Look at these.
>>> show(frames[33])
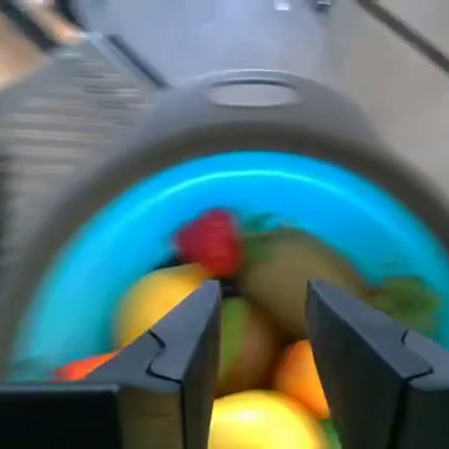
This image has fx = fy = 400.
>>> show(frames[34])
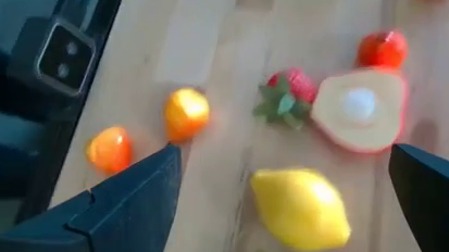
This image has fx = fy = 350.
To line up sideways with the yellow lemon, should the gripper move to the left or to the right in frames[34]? right
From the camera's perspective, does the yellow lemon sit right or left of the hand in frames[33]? left
